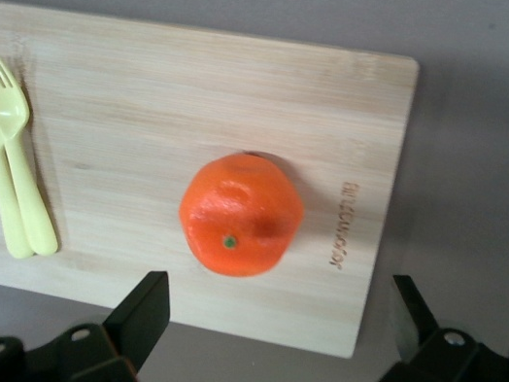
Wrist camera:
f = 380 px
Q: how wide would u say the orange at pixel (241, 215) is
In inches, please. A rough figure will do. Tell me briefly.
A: Edge to edge, the orange at pixel (241, 215) spans 3in.
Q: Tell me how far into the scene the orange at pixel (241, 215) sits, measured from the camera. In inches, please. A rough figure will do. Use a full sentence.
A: The distance between the lens and the orange at pixel (241, 215) is 8in.
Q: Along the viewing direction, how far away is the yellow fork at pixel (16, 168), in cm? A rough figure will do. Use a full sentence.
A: The range from the camera to the yellow fork at pixel (16, 168) is 27cm.
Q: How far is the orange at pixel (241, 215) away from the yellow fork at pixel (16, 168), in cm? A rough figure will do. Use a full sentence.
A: The segment joining the orange at pixel (241, 215) and the yellow fork at pixel (16, 168) has a length of 19cm.
